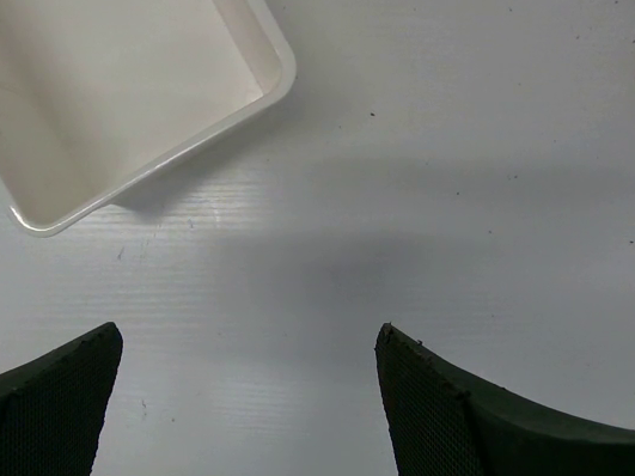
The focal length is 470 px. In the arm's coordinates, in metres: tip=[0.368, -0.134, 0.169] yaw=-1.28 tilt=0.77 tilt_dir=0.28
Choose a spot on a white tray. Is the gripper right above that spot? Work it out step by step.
White tray: pixel (74, 89)
Where the gripper would land: (254, 276)
Error right in the image: about -0.111 m
Error up in the image: about 0.116 m
Image right, in the arm's axes = (cos(yaw), sin(yaw)) = (cos(-1.28), sin(-1.28)) = (0.287, -0.958)
Image up, in the arm's axes = (-sin(yaw), cos(yaw)) = (0.958, 0.287)
Move = error right * image right + error up * image up = -0.111 * (0.287, -0.958) + 0.116 * (0.958, 0.287) = (0.079, 0.140) m
Target = tip + move = (0.368, -0.134) + (0.079, 0.140) = (0.447, 0.006) m
Length of the move = sqrt(0.079^2 + 0.140^2) = 0.161 m
Lined up (within 0.02 m)? 0.161 >= 0.02, so no
